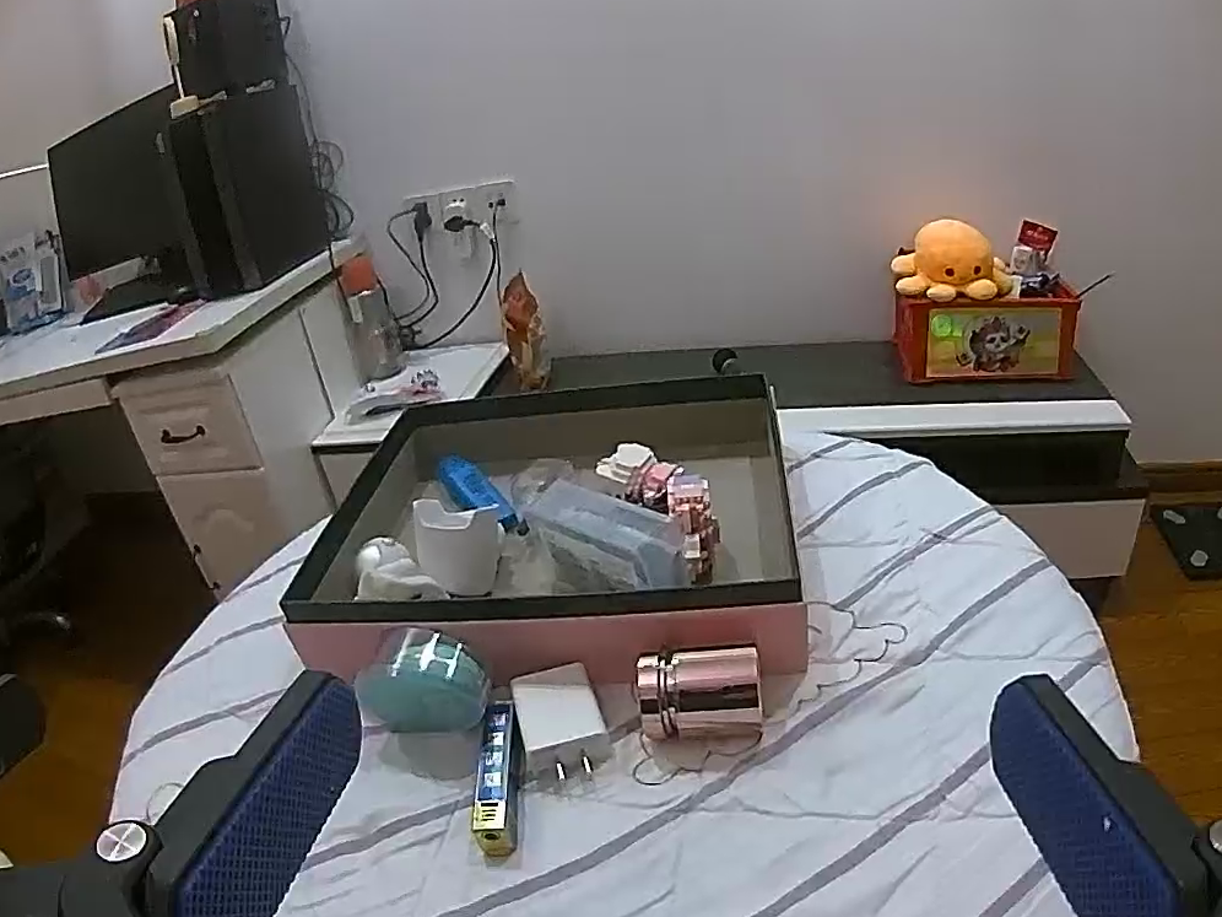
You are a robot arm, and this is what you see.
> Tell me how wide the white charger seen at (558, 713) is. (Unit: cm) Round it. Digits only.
4
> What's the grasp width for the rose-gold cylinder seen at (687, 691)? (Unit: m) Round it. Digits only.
0.05
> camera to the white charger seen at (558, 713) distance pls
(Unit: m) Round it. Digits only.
0.34
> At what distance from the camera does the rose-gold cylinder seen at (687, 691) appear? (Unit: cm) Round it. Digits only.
32
